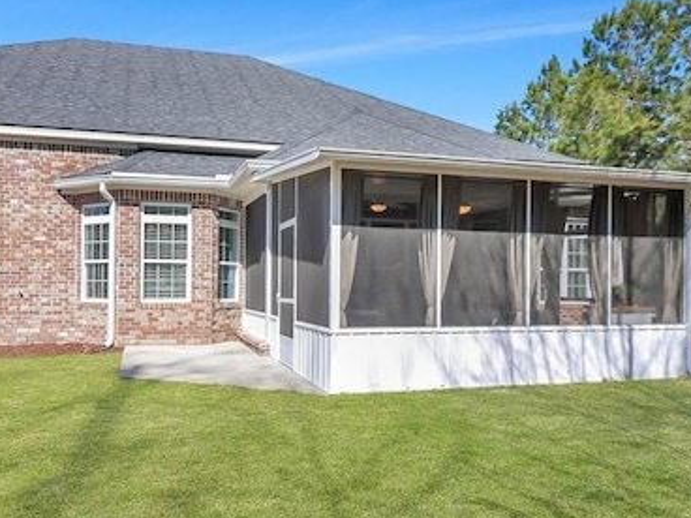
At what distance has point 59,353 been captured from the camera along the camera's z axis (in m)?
11.8

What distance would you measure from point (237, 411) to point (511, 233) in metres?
4.82

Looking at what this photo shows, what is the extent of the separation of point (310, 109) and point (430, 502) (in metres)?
13.7

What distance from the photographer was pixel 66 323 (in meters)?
13.4

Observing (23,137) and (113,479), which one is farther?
(23,137)

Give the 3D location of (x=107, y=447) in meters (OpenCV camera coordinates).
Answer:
(-2.19, 1.74, 5.63)

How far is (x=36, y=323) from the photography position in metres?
13.2

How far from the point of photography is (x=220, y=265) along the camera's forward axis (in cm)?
1349

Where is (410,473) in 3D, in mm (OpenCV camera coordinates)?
(518, 1762, 5233)

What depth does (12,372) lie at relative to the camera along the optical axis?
947 centimetres

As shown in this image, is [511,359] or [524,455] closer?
[524,455]

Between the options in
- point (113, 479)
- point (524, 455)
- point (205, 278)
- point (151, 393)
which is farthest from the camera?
point (205, 278)

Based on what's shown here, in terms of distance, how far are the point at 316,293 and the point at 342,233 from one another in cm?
97

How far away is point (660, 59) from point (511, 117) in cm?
927

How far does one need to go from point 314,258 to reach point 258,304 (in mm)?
3988

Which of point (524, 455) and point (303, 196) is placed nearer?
point (524, 455)

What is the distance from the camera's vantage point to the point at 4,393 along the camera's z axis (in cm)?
785

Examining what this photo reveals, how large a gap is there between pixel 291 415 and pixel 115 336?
6694 millimetres

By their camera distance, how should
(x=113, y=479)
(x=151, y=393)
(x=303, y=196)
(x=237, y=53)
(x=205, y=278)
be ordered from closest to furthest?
(x=113, y=479) < (x=151, y=393) < (x=303, y=196) < (x=205, y=278) < (x=237, y=53)

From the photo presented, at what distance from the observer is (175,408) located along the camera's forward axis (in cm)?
717

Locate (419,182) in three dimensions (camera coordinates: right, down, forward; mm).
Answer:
(986, -1029, 8971)

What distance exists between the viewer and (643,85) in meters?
22.3

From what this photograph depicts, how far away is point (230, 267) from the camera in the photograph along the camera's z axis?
1372 centimetres
